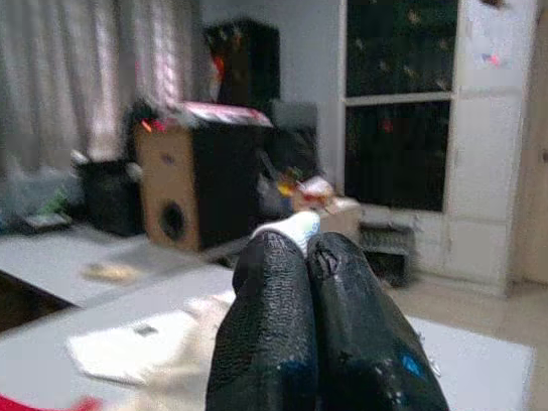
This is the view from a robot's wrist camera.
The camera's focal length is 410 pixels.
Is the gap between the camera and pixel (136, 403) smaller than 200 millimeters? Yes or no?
no
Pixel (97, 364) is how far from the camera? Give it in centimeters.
56.2
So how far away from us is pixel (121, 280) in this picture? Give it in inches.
36.0
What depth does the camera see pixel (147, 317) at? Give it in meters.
0.744
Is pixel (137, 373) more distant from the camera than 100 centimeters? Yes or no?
no
